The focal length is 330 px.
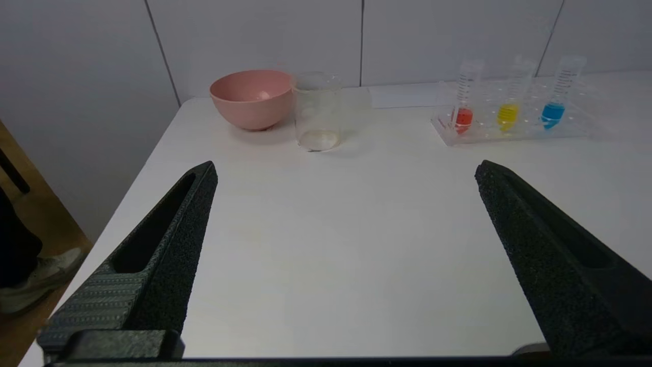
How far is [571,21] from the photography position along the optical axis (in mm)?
658

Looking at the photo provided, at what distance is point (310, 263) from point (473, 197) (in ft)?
0.761

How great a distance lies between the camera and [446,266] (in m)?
0.352

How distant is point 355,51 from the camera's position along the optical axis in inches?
26.81

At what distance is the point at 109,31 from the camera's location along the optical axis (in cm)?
62.2

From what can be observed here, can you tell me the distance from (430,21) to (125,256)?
0.711 m

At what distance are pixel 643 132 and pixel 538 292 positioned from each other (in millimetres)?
642

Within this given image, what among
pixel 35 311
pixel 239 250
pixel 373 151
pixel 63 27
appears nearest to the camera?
pixel 239 250

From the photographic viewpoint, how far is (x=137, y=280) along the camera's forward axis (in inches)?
2.77

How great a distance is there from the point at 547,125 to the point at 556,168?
99mm

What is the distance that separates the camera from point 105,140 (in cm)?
78.3

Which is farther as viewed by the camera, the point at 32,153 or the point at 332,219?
the point at 32,153

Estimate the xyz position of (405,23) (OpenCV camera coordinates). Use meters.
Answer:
(0.165, -0.312, 0.649)

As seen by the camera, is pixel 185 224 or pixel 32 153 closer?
pixel 185 224

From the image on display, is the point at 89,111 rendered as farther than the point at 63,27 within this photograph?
Yes

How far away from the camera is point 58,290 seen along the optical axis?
3.920 ft

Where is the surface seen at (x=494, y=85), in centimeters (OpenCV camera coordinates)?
(33.9, -18.8, 64.4)

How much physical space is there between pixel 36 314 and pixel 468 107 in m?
1.475

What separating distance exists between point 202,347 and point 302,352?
93 mm

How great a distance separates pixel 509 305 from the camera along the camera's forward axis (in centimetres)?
31.6

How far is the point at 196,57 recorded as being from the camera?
66.6 cm

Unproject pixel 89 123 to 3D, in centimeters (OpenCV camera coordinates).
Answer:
(-53.6, -13.2, 74.9)

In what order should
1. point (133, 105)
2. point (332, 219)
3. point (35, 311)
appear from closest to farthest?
point (332, 219)
point (133, 105)
point (35, 311)
